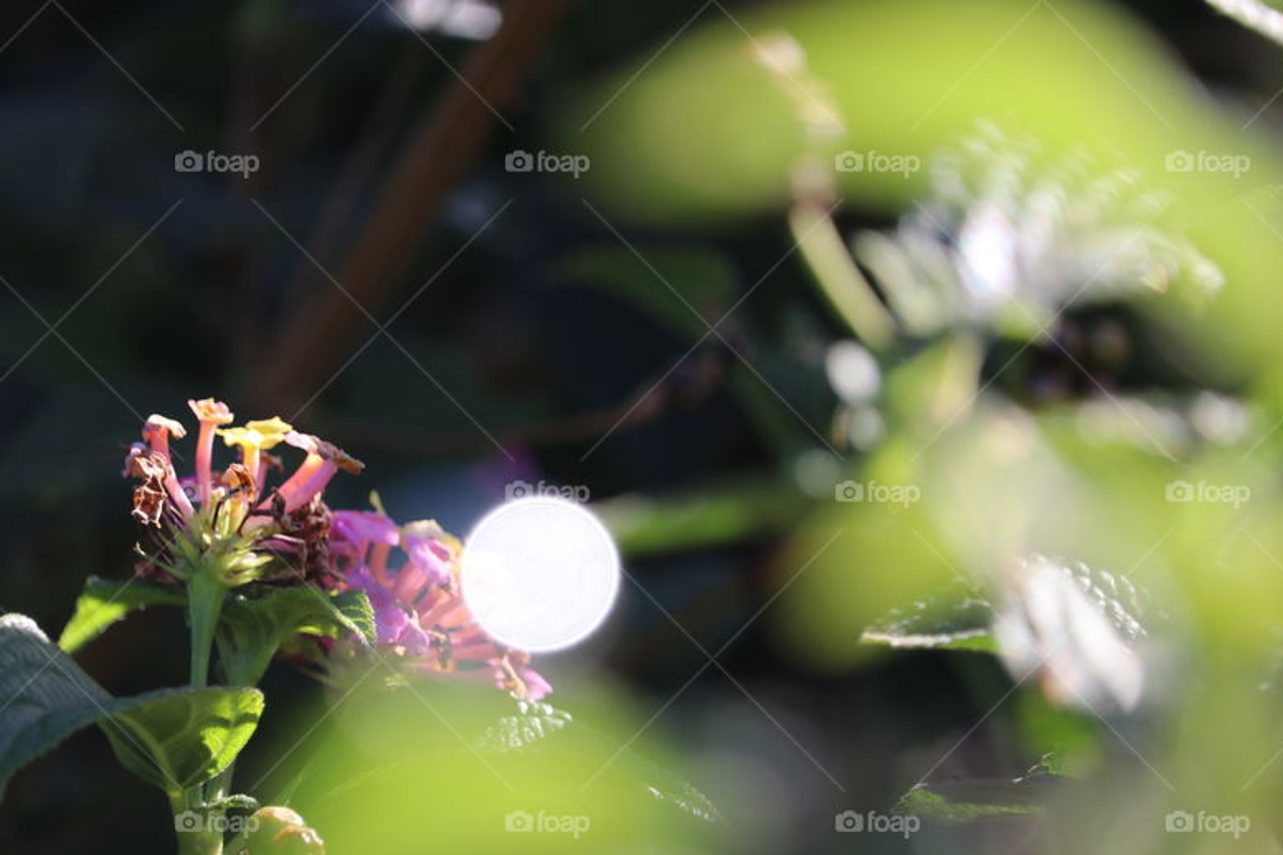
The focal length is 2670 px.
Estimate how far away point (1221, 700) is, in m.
0.324
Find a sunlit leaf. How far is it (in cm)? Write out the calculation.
Pixel: (978, 798)
Opposite edges: (895, 806), (1069, 779)
Apparent size = sqrt((1069 - 895)^2 + (806 - 779)^2) = 176 px
Actual size: about 2.0 cm
Depth = focal length * actual size / apparent size = 2670 * 2.0 / 176 = 30.3 cm
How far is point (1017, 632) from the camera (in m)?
0.341
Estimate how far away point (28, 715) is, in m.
0.262
